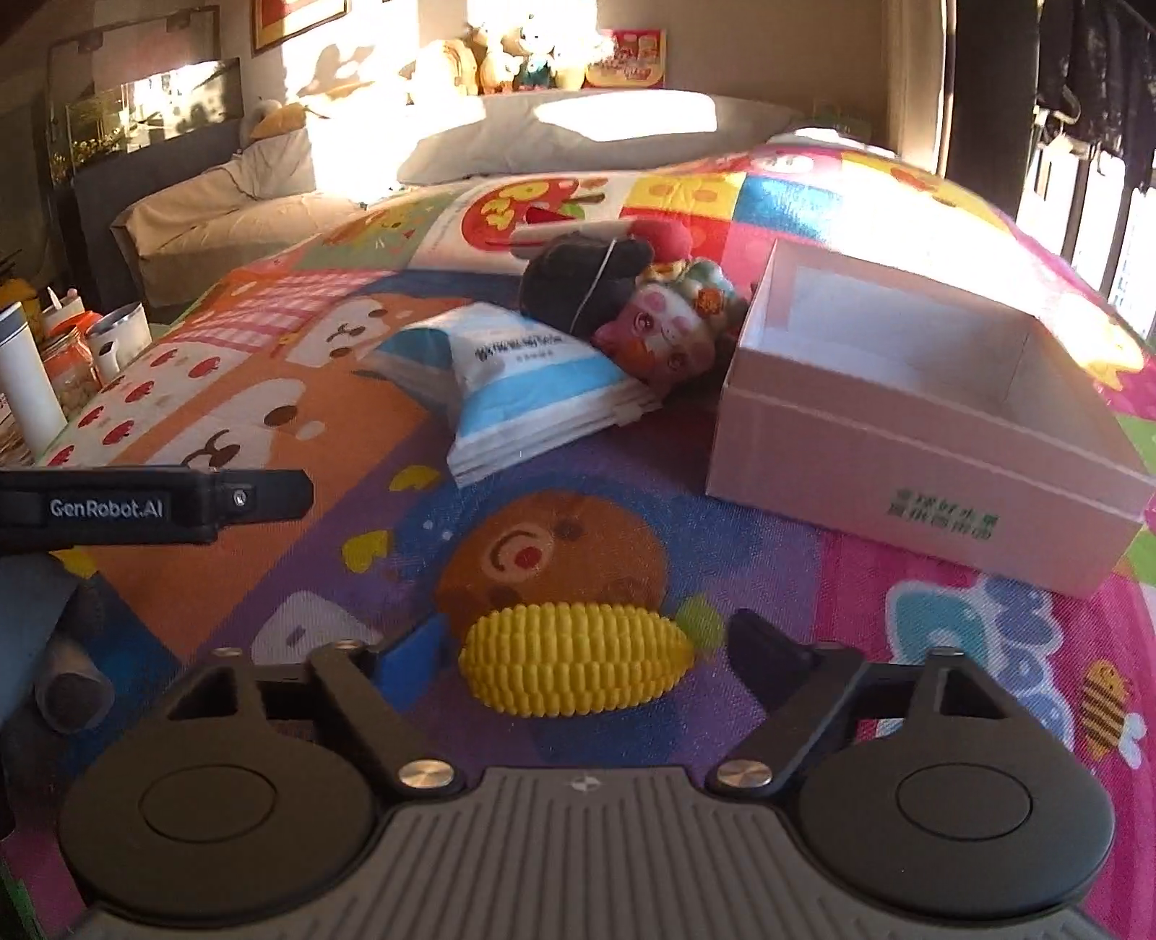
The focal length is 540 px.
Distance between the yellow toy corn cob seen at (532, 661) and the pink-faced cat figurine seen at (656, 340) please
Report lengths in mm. 160 mm
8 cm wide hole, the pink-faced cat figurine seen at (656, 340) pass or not Yes
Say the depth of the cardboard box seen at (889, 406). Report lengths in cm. 16.5 cm
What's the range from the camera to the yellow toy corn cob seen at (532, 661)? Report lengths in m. 0.116 m
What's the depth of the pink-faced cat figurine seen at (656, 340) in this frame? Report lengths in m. 0.230 m
